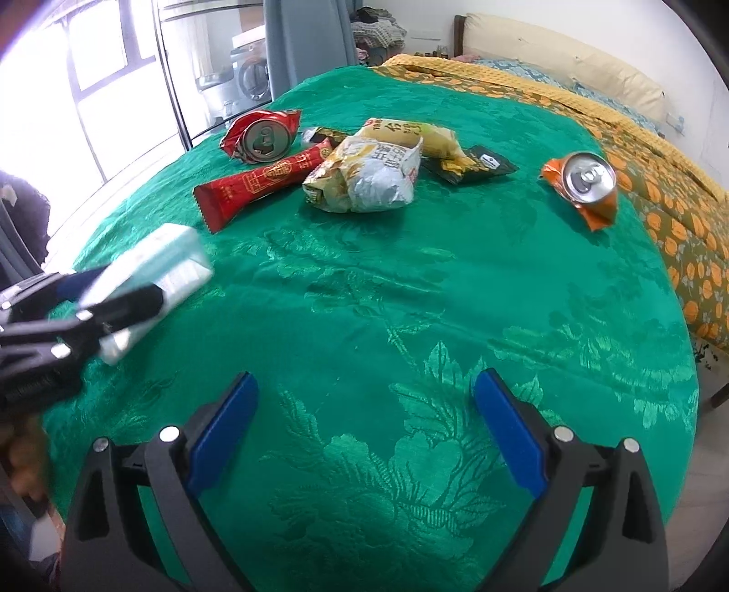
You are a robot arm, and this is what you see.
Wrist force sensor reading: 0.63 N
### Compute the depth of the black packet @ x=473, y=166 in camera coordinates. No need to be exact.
around 21 cm

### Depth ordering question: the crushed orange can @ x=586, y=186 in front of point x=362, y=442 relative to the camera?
no

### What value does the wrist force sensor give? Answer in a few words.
0.63 N

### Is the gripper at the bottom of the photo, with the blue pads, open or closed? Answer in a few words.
It is open.

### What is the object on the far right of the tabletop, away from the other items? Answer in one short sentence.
It is a crushed orange can.

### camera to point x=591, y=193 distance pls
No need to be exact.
around 16 cm

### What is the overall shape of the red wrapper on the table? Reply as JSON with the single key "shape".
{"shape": "long and narrow"}

